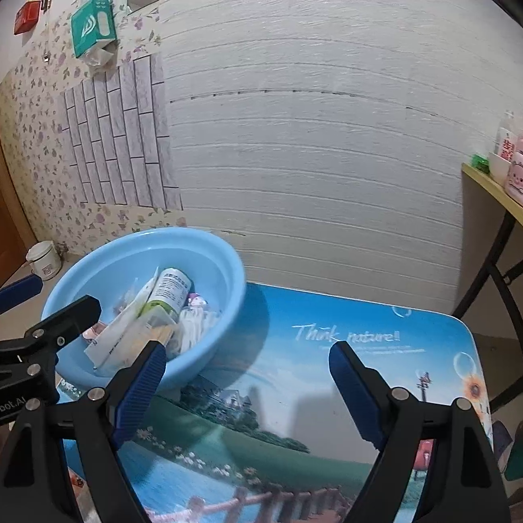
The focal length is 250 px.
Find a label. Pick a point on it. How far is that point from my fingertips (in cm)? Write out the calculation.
Where the fingertips would meet: at (249, 344), depth ≈ 12.9 cm
Label: at (169, 293), depth ≈ 31.1 cm
Ahead = object depth - fingertip depth = 31.1 - 12.9 = 18.2 cm
Right of the fingertips ≈ -10.2 cm
Down from the fingertips ≈ -1.5 cm
Total distance = √(ahead² + right² + down²) = √(18.2² + (-10.2)² + (-1.5)²) = 20.9 cm
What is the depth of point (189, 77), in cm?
53.4
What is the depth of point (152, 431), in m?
0.213
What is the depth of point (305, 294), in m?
0.369
